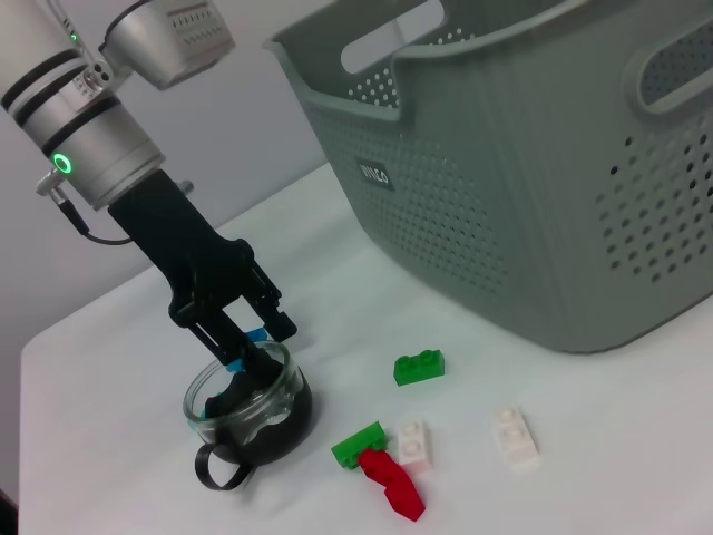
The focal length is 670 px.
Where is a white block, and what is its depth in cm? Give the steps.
Position in the image: (516, 443)
Edges: (503, 408), (526, 468)
Apparent size = √((526 − 503)² + (468 − 408)²) = 64 px
Real size ≈ 3.5 cm
Depth = focal length × real size ÷ apparent size = 670 × 3.5 ÷ 64 = 36.6 cm
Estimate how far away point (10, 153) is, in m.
0.748
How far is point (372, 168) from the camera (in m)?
0.474
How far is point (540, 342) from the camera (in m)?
0.405
